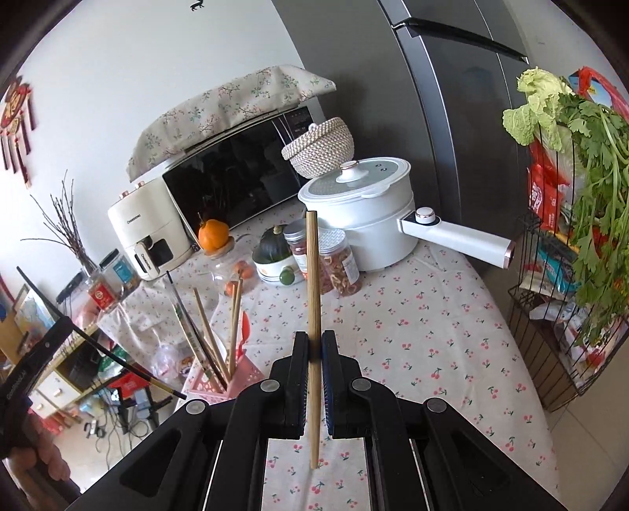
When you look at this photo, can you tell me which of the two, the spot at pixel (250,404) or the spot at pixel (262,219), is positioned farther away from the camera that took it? the spot at pixel (262,219)
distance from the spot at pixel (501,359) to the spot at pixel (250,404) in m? 0.327 m
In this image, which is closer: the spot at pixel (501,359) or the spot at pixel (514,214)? the spot at pixel (501,359)
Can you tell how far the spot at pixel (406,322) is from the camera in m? 0.362 m
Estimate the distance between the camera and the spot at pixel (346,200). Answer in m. 0.376 m
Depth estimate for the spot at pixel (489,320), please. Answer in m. 0.295 m
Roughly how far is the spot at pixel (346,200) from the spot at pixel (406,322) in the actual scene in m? 0.216 m
